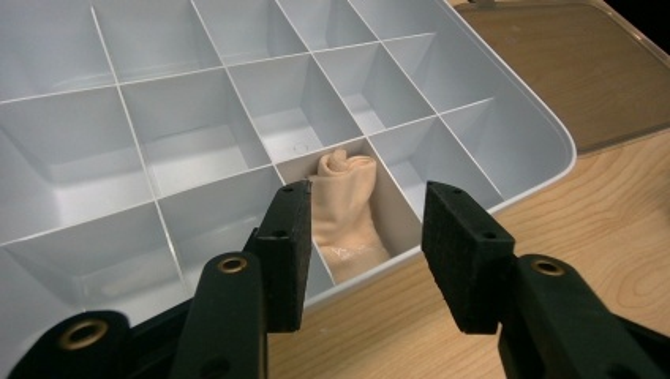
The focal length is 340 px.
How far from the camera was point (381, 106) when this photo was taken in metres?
0.291

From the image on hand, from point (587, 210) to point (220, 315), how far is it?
0.346 m

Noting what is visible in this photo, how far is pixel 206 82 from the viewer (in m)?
0.220

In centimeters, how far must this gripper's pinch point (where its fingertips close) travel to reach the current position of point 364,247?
9.4

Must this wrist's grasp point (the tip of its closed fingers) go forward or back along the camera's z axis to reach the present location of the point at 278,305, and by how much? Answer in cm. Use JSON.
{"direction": "back", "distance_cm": 3.8}

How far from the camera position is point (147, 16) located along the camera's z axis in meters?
0.244

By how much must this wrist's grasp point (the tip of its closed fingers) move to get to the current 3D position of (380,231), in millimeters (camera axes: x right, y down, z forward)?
(21, 20, 118)

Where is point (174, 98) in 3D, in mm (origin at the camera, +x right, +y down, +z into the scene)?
(-103, -58, 218)

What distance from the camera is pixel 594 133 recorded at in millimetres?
359

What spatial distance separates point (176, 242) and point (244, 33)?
18.5 cm

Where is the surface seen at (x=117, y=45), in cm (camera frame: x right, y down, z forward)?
(-15.9, -10.6, 24.9)

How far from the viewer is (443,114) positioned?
241mm

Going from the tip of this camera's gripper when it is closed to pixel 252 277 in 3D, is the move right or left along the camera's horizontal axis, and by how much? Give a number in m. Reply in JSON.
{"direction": "left", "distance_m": 0.025}

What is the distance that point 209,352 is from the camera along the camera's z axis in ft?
0.157

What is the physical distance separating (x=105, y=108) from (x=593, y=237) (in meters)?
0.376

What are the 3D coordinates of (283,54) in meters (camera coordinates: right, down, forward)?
(-0.043, -0.112, 0.283)

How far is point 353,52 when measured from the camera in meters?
0.261

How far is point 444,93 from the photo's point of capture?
11.85 inches

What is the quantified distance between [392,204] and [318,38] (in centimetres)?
20.3

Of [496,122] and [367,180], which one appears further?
[496,122]

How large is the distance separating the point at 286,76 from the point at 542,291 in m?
0.226

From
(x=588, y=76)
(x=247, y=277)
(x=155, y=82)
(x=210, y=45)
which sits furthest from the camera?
(x=588, y=76)

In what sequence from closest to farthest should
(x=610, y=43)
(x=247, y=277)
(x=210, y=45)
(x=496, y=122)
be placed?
(x=247, y=277) < (x=210, y=45) < (x=496, y=122) < (x=610, y=43)

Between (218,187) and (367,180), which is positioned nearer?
(218,187)

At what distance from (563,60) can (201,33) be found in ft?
1.381

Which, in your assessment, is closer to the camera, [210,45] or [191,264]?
[191,264]

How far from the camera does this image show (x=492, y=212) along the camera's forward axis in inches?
7.11
